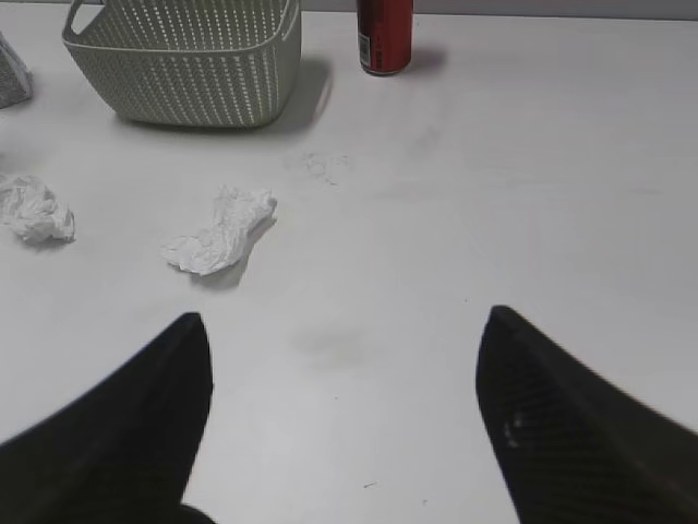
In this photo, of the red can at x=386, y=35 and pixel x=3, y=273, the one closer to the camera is pixel x=3, y=273.
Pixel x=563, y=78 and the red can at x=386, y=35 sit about 18 centimeters from each other.
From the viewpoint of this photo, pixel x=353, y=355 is 35 centimeters away.
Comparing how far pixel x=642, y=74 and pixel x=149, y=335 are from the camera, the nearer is pixel x=149, y=335.
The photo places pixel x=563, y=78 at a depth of 53 centimeters.
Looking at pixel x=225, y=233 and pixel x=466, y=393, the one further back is pixel x=225, y=233.
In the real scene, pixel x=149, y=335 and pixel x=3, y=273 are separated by 14 centimeters, point to point.
